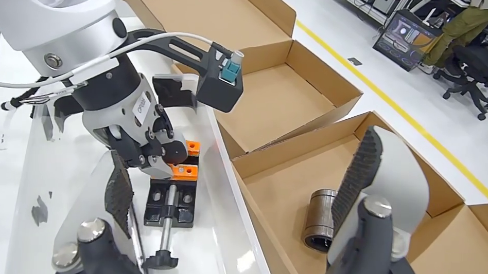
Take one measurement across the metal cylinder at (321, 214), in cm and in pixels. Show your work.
True span ≈ 8.3 cm
Endpoints: (313, 249), (328, 188)
Apparent span = √((328 − 313)² + (249 − 188)²) = 63 px
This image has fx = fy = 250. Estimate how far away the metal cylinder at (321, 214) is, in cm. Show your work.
Distance = focal length × true span / apparent span = 250 × 8.3 / 63 = 32.9 cm
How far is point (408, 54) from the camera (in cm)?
249.9
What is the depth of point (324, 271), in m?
0.32
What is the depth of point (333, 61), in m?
2.27
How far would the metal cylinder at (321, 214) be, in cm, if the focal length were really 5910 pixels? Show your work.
Distance = focal length × true span / apparent span = 5910 × 8.3 / 63 = 778.6 cm
